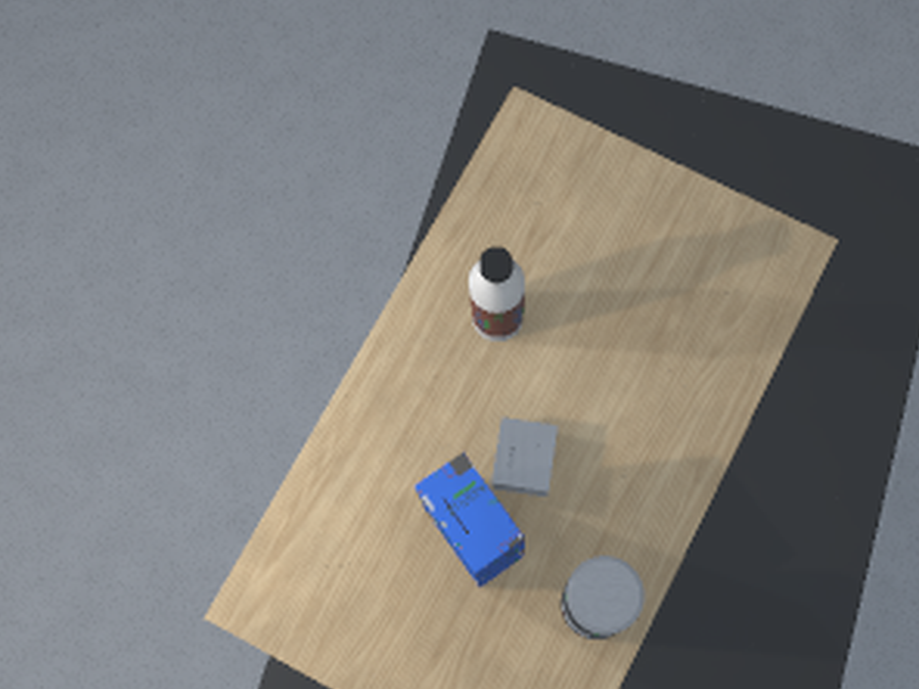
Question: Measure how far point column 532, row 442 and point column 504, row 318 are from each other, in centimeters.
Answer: 12.1

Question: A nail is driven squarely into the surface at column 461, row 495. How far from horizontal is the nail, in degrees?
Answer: 90

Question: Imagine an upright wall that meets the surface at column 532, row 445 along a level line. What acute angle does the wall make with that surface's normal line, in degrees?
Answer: 1

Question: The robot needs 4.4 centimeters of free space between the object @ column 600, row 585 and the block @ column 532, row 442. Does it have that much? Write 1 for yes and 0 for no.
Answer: 1

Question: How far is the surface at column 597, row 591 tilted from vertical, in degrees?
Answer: 90

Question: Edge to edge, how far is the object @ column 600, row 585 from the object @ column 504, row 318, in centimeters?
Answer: 24.2

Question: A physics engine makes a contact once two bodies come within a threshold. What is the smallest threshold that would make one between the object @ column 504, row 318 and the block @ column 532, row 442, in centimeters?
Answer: 8.5

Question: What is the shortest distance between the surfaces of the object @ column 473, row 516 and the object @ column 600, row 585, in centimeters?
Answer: 4.8

